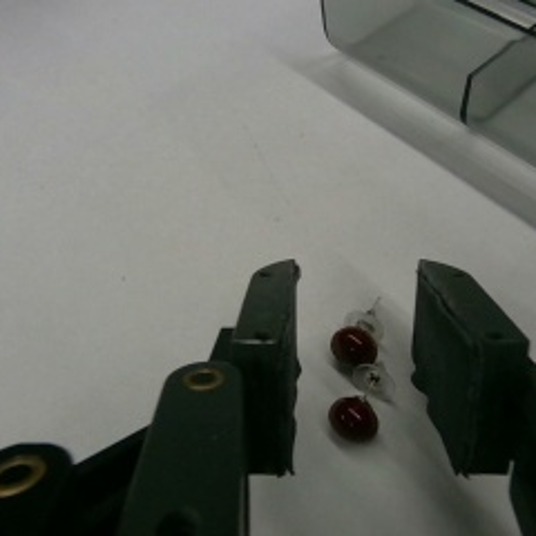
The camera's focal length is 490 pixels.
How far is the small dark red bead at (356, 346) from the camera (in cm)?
12.0
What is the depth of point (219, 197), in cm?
15.1
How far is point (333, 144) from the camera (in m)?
0.157
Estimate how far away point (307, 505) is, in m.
0.103
